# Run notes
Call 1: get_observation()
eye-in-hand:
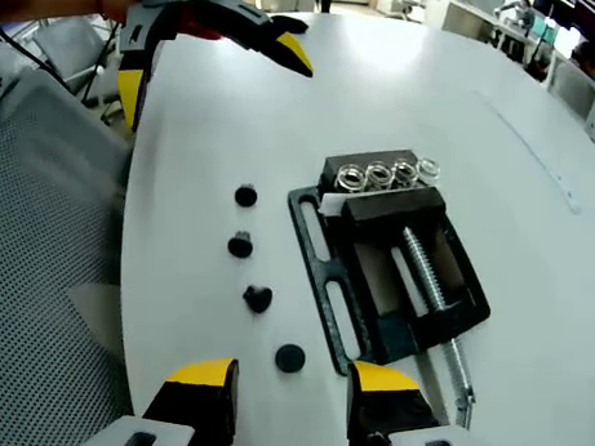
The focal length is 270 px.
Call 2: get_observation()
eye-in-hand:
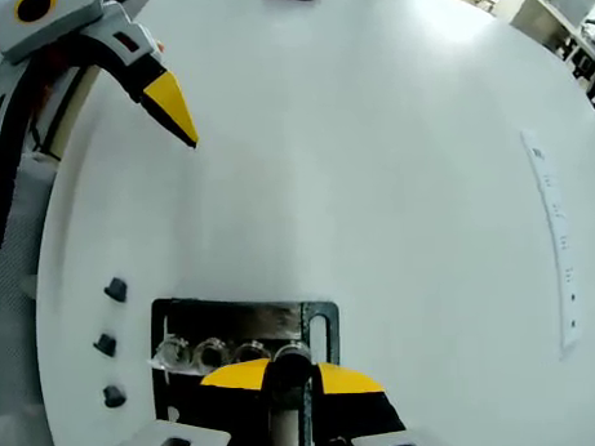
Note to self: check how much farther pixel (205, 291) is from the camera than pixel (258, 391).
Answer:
about 11.7cm
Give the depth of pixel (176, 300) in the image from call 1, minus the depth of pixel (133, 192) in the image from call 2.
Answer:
-3.1cm
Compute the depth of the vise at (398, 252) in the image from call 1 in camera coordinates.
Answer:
about 19.5cm
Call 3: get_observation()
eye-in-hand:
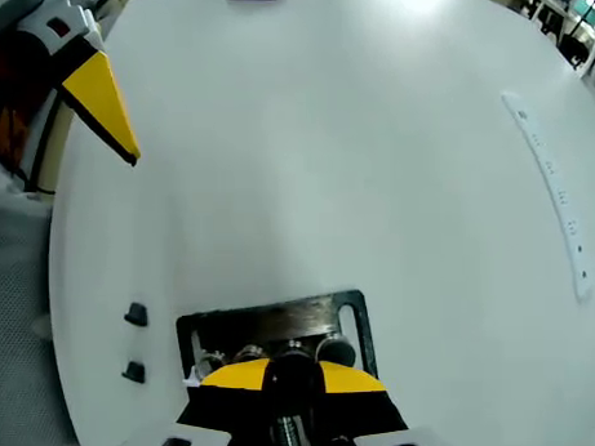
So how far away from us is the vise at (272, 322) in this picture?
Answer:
about 14.4cm
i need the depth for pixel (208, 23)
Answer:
about 29.7cm
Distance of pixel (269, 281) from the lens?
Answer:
about 19.4cm
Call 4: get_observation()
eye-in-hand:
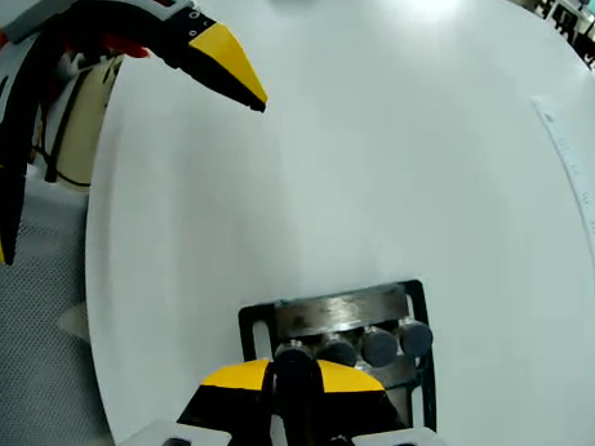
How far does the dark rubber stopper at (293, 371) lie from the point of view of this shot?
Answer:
about 11.4cm
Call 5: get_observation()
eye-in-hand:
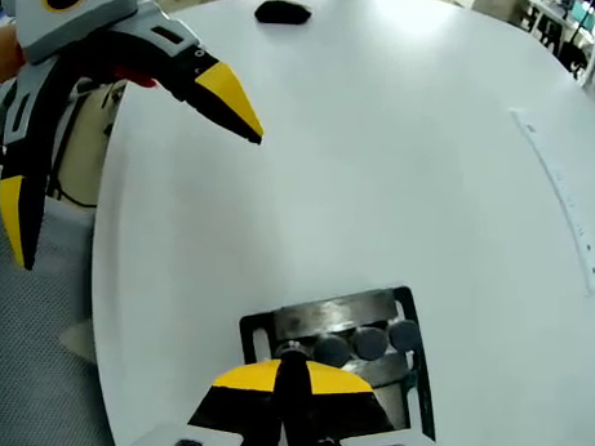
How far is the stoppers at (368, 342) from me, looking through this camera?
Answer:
about 13.6cm
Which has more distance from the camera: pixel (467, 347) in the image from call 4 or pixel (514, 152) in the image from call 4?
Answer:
pixel (514, 152) in the image from call 4
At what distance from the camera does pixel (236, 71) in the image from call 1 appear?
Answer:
about 36.2cm
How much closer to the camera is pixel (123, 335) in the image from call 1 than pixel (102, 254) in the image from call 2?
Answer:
3.0cm
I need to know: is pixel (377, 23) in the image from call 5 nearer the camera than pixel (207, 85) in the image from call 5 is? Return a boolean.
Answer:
false
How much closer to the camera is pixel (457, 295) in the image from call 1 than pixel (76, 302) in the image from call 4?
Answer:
3.2cm
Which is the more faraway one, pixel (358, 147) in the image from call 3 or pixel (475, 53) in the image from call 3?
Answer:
pixel (475, 53) in the image from call 3
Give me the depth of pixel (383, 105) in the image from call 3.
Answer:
about 25.3cm
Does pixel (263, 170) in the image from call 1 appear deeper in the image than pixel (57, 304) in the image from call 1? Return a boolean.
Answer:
true
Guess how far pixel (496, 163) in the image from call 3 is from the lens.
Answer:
about 24.1cm
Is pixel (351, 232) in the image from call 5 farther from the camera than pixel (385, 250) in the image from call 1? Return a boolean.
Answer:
true
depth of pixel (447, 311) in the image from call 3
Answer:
about 19.1cm
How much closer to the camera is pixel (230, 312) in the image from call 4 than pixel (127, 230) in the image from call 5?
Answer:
4.2cm
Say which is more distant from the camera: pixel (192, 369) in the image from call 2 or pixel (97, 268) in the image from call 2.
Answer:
pixel (97, 268) in the image from call 2
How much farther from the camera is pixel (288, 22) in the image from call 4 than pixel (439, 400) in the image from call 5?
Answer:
12.1cm
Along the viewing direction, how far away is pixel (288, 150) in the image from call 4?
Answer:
about 23.0cm
